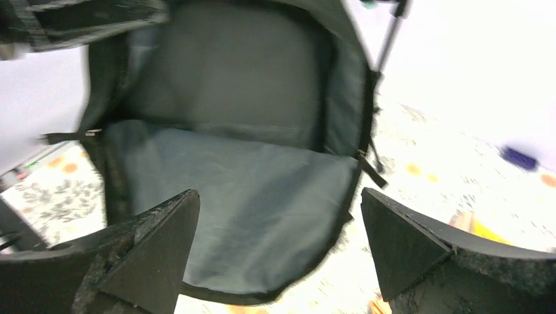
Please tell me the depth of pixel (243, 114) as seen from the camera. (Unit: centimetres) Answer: 36.0 cm.
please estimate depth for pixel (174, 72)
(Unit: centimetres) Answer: About 31.4 cm from the camera.
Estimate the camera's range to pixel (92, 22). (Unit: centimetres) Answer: Roughly 18.2 cm.
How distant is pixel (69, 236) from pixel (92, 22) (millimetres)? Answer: It's about 429 mm.
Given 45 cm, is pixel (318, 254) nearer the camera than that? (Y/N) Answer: Y
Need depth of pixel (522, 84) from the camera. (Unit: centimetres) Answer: Close to 53.7 cm.
